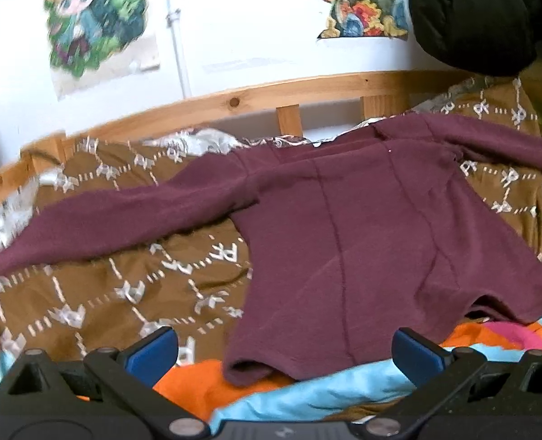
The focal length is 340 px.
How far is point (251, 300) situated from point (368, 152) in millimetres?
318

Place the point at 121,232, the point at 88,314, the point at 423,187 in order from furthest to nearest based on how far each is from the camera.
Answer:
the point at 423,187, the point at 121,232, the point at 88,314

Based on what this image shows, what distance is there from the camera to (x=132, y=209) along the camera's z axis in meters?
0.412

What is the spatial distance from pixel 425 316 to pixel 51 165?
71.3cm

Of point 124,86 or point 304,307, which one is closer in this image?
point 304,307

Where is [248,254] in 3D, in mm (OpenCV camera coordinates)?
(-27, 42, 410)

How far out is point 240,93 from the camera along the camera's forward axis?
0.634 meters

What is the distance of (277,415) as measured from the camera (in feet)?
0.681

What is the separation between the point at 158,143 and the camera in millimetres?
599

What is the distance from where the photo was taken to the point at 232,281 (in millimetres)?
371

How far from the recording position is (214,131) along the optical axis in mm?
649

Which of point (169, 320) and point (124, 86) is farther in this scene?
point (124, 86)

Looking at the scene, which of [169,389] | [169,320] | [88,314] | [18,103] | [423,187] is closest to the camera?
[169,389]

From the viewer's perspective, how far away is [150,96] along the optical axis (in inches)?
26.21

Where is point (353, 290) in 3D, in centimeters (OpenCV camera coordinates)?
(7.3, 6.2, 28.6)

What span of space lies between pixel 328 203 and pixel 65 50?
0.666 metres

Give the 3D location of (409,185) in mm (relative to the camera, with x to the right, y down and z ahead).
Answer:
(198, -53, 453)

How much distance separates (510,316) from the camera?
0.228 meters

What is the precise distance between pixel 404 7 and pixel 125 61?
0.654 metres

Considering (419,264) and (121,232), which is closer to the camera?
(419,264)

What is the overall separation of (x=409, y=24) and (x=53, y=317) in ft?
2.894

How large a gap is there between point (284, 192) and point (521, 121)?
43.3cm

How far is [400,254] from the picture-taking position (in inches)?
13.53
